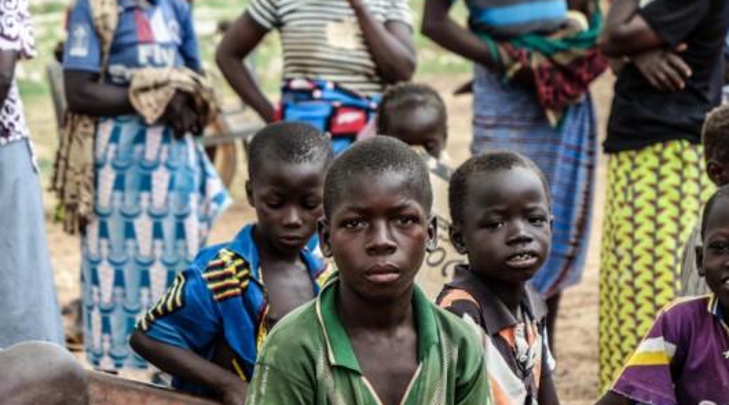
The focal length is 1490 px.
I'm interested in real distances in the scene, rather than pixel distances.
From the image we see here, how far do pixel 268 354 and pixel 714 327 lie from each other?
1378mm

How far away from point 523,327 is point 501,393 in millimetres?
194

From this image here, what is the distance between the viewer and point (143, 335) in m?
3.65

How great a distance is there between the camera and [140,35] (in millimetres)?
5954

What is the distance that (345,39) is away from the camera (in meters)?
5.67

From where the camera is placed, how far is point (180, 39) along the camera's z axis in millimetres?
6125

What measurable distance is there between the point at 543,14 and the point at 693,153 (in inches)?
45.1

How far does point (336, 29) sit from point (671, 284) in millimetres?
1575

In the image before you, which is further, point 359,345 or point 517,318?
point 517,318

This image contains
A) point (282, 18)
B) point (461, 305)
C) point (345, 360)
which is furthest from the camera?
point (282, 18)

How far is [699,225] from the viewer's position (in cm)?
447

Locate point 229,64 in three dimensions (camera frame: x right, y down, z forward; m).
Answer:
(-0.55, -0.56, 6.08)

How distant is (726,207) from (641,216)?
5.19 ft

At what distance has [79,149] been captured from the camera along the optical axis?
6.05m

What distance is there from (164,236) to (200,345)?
248cm

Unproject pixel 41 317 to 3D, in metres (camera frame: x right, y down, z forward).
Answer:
(-1.17, 0.41, 5.39)

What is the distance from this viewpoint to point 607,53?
5.28 m

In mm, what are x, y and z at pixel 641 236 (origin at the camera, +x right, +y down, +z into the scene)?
(971, 118, 5227)

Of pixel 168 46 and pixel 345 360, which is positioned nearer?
pixel 345 360

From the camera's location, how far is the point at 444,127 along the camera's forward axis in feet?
16.5

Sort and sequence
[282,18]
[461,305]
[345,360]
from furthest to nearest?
1. [282,18]
2. [461,305]
3. [345,360]

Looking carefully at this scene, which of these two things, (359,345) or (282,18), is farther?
(282,18)

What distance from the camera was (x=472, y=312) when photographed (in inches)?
130
